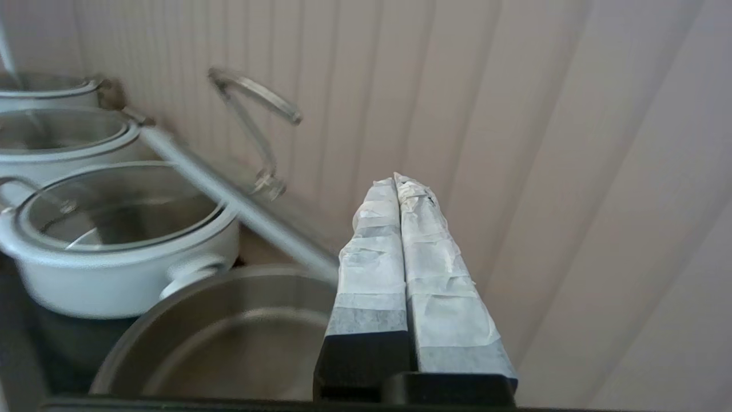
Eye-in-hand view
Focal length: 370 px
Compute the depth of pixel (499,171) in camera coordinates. It's about 40 centimeters away.
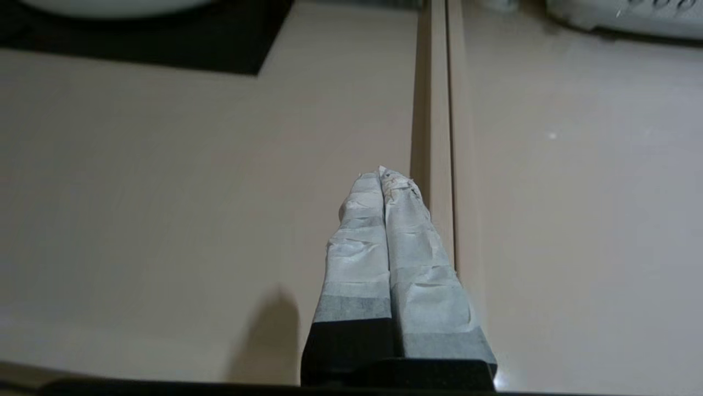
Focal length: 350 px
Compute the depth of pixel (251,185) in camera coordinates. It's about 24 centimeters away.
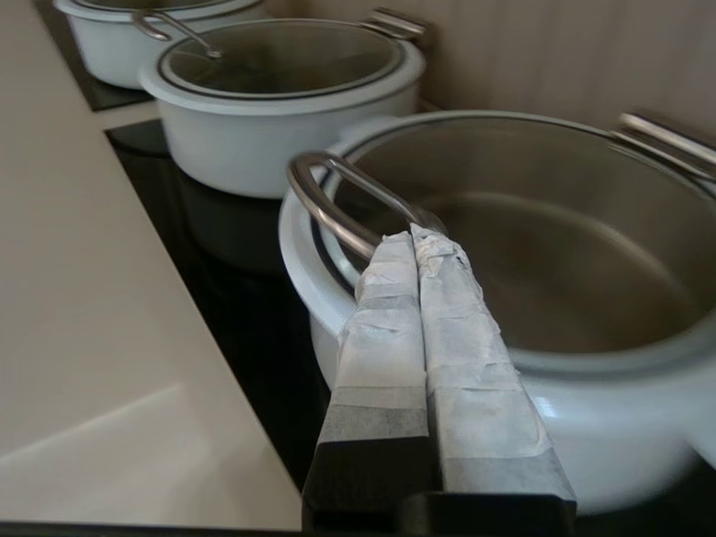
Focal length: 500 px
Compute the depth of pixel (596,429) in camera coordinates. It's about 23 centimeters away.
